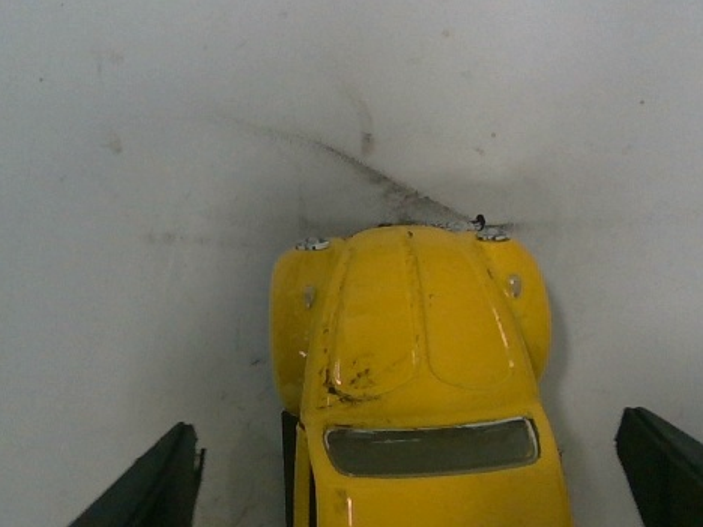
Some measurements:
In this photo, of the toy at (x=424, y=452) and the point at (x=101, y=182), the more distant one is the point at (x=101, y=182).
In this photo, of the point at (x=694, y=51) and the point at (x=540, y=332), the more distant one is the point at (x=694, y=51).
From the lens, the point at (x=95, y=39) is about 12 cm away.
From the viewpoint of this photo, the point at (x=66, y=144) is 12 cm away.
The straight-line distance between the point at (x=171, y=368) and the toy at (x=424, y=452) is 5 cm.
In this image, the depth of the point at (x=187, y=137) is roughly 12 cm.
